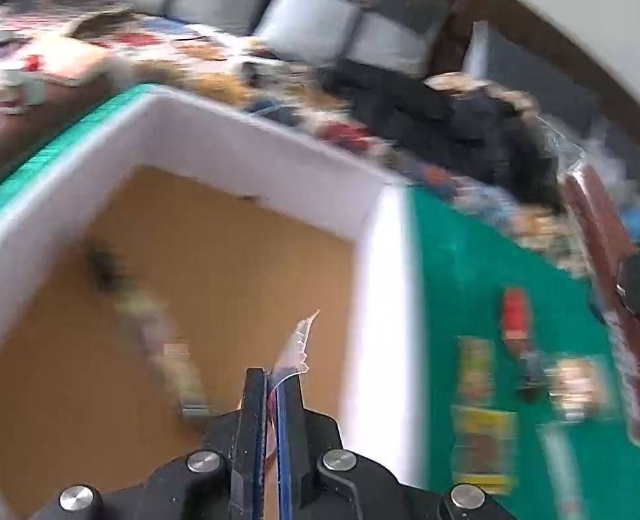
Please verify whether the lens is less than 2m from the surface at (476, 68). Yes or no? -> Yes.
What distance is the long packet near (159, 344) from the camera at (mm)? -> 303mm.
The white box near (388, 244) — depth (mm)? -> 409mm.
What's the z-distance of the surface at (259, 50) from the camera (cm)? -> 108.9cm.
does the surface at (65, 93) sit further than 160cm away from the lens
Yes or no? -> No.
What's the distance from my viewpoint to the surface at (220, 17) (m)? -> 1.131m.
